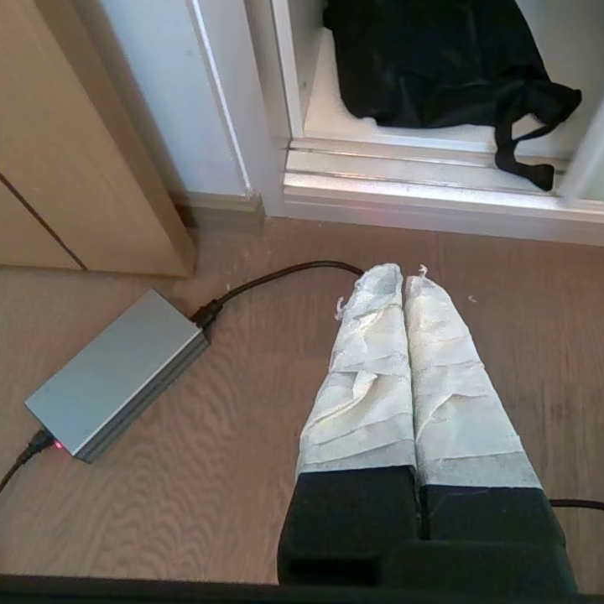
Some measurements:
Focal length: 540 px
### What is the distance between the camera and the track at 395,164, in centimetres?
Approximately 82.2 cm.

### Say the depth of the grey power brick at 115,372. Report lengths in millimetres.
Close to 704 mm.

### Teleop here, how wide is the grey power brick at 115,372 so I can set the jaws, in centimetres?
I'd estimate 11.3 cm.

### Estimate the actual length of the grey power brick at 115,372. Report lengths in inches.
I make the grey power brick at 115,372 about 8.6 in.

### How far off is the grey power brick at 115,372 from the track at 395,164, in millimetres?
That's roughly 496 mm.

